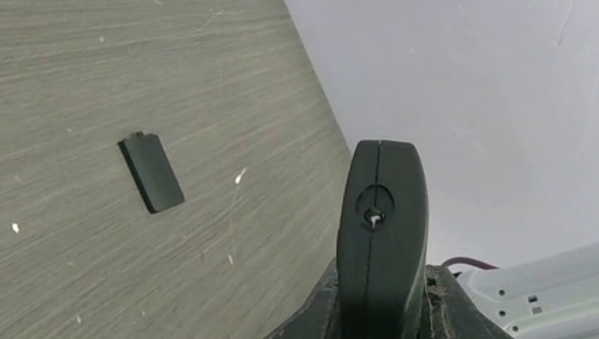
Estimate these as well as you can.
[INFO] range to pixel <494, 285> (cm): 50
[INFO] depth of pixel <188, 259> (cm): 46
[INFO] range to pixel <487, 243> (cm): 83
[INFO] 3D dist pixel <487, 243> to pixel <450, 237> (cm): 5
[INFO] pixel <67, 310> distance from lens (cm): 36
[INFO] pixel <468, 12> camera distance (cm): 75
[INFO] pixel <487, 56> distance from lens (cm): 76
